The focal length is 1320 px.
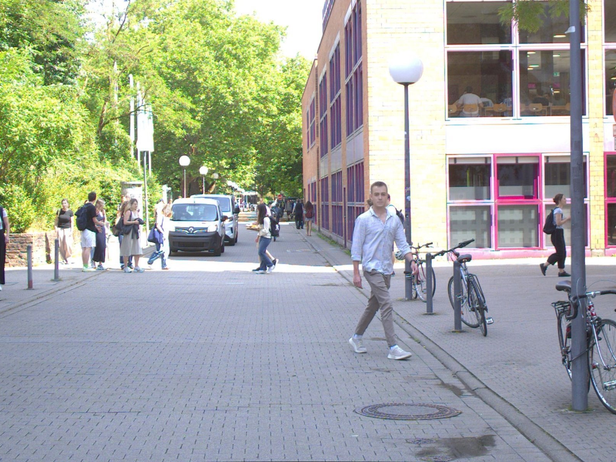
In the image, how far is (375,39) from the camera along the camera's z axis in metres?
39.9

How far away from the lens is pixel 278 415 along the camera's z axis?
386 inches

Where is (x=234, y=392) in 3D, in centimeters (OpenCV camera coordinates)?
(-62, 136, 1117)

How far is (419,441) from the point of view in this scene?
29.4 feet

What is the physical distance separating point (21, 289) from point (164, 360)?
12.0m

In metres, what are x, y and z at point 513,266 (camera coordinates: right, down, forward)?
(5.01, 0.86, 32.19)

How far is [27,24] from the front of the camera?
42659 mm

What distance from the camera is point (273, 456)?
836 cm

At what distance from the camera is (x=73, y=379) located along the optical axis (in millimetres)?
11906

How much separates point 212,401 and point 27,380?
206 cm

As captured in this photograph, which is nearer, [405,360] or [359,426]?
[359,426]

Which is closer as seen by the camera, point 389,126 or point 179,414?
point 179,414

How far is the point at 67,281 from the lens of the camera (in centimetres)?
2716

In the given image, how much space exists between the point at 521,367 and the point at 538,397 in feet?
6.65

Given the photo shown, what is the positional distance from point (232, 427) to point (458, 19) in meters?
34.2

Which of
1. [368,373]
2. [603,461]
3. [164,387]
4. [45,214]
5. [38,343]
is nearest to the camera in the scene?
[603,461]

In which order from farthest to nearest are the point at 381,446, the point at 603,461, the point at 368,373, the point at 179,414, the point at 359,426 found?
the point at 368,373
the point at 179,414
the point at 359,426
the point at 381,446
the point at 603,461

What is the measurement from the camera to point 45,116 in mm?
33153

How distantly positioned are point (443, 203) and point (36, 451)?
26.5 metres

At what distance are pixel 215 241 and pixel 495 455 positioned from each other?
31.8m

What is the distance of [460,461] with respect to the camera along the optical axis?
8.28 metres

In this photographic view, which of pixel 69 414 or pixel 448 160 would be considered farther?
pixel 448 160

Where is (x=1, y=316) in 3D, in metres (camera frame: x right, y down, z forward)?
(-4.32, 1.19, 18.56)
